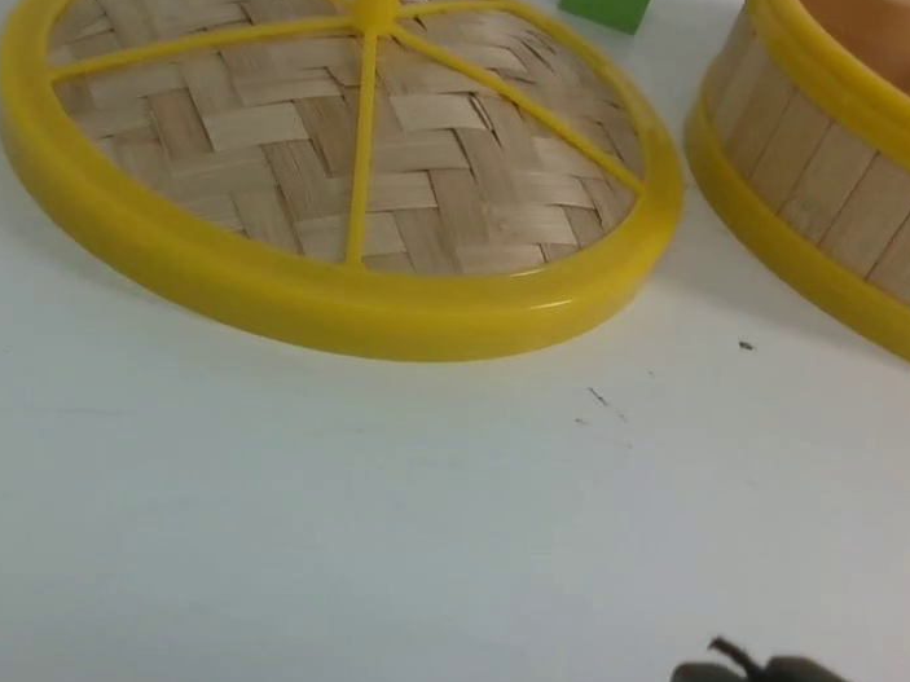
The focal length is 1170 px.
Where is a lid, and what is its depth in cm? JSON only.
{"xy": [347, 167], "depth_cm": 32.5}
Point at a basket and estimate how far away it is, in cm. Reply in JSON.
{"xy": [878, 231], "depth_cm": 35.2}
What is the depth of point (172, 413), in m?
0.283
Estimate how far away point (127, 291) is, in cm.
31.1
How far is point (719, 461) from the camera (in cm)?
31.1
